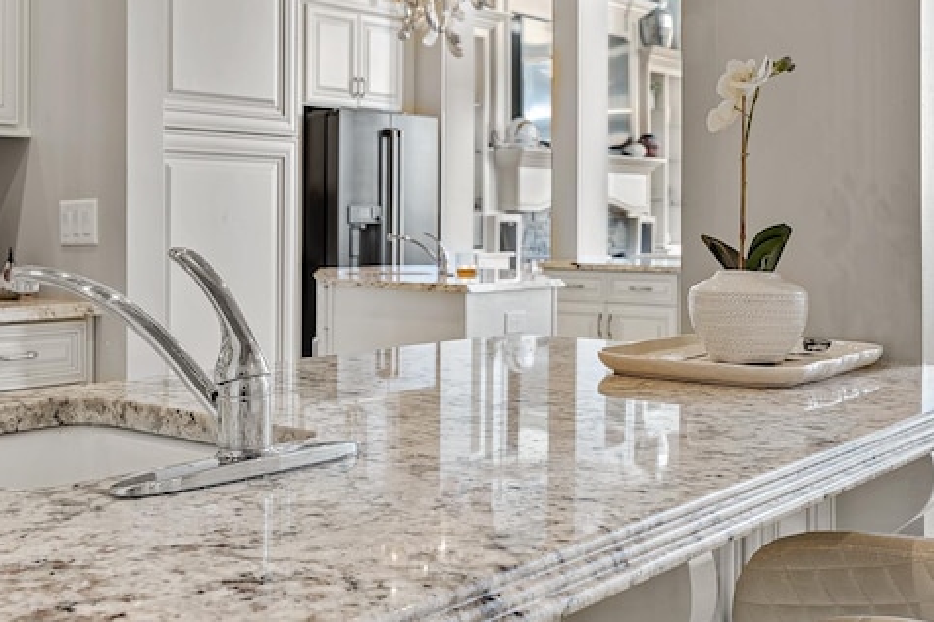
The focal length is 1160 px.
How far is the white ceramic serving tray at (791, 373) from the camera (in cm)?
161.5
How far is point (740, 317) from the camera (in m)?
1.624
